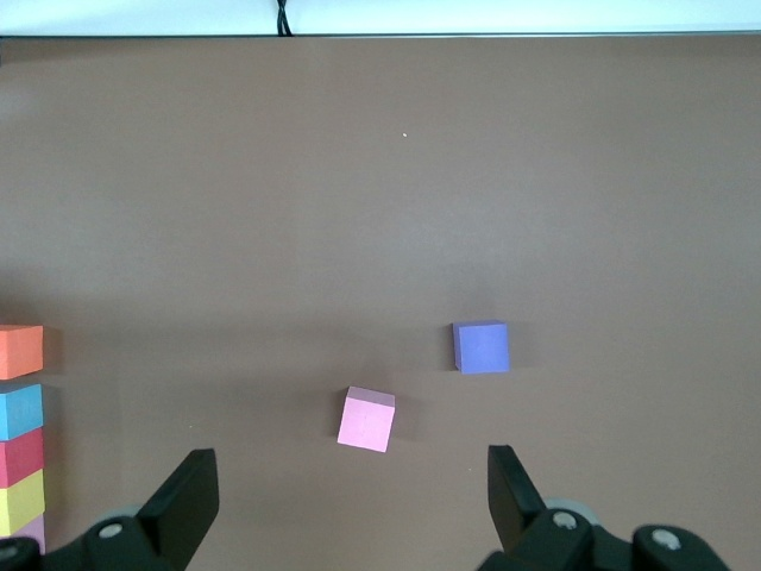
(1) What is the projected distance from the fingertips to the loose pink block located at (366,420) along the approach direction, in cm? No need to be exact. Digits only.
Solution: 40
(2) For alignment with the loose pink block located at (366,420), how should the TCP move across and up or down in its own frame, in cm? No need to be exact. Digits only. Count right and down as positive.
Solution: -1, 16
